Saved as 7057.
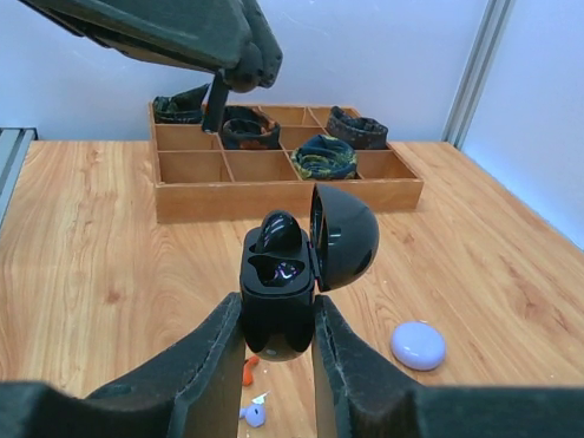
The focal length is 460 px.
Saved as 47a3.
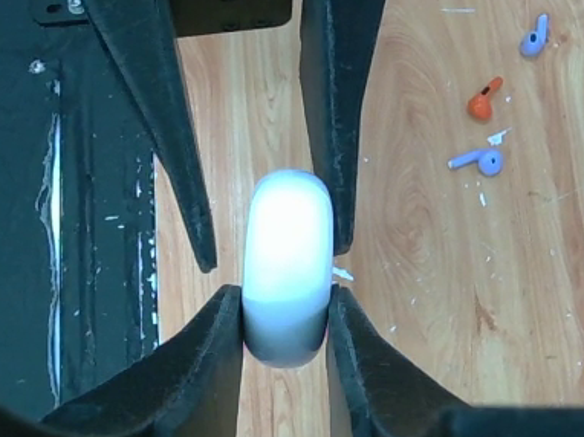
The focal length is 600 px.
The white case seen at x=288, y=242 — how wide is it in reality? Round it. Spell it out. Two centimetres.
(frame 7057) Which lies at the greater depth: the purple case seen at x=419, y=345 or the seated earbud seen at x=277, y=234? The purple case.
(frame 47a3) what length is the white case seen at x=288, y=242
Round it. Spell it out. Five centimetres.
